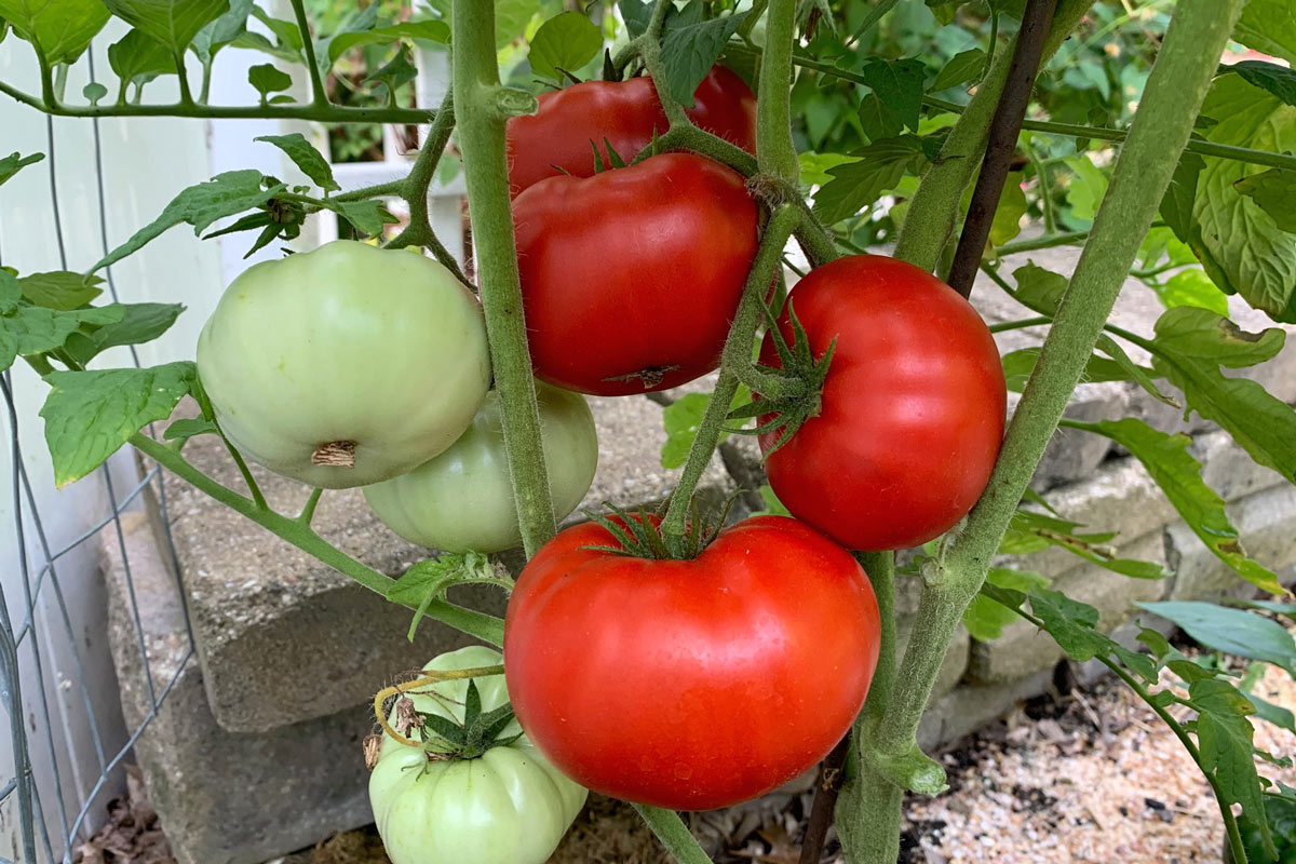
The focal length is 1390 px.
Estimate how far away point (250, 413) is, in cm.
39.4
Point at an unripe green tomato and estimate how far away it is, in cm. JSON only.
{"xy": [345, 362], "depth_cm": 38.4}
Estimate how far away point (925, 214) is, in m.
0.462
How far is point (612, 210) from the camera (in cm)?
39.8
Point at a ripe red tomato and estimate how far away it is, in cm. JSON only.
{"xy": [691, 661], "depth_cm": 36.6}
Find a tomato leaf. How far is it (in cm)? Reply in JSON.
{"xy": [202, 207], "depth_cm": 37.6}
